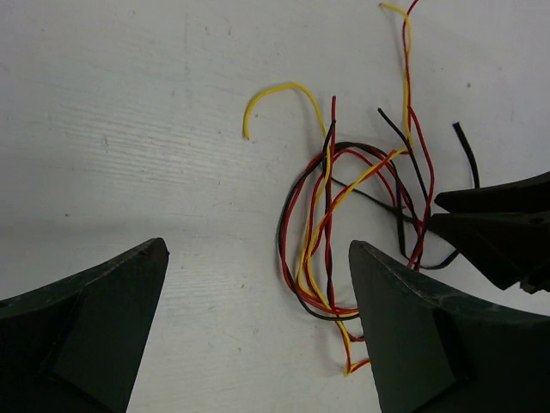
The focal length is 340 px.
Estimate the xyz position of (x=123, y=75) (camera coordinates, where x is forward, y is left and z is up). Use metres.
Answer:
(0.215, 0.093, 0.086)

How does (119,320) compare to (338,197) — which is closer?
(119,320)

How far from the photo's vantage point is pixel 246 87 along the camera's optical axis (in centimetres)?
25.9

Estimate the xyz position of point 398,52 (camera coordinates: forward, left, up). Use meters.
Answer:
(0.335, -0.130, 0.158)

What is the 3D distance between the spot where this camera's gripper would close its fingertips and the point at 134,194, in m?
0.119

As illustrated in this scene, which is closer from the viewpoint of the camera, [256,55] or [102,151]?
[102,151]

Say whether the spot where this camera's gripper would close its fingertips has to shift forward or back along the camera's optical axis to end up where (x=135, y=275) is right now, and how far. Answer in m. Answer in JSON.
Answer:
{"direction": "back", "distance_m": 0.030}

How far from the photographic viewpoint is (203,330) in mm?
265

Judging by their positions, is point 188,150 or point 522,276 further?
point 522,276

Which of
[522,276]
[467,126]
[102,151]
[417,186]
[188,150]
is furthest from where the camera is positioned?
[467,126]

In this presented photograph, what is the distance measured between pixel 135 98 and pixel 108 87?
1.7 centimetres

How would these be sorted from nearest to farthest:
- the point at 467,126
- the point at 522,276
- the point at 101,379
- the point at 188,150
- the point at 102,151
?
the point at 101,379 < the point at 102,151 < the point at 188,150 < the point at 522,276 < the point at 467,126

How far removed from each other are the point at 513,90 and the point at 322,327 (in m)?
0.413

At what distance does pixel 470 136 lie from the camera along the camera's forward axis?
0.414m

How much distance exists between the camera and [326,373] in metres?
0.338

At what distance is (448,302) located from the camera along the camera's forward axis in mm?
80

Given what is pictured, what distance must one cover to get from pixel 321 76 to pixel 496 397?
27.8cm

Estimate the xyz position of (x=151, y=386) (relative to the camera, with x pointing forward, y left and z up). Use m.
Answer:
(0.249, 0.087, -0.131)

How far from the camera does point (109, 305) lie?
0.101m

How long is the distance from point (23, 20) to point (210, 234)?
172mm

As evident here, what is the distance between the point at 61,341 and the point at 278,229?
0.218 m

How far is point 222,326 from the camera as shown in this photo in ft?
0.895

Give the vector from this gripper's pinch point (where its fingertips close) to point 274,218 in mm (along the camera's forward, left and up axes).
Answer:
(136, -10, 10)

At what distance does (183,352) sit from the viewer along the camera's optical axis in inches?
10.17

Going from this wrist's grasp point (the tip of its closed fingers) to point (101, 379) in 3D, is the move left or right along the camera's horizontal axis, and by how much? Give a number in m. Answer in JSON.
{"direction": "left", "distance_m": 0.043}

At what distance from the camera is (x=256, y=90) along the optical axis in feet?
0.865

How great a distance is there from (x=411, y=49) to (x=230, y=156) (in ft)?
0.757
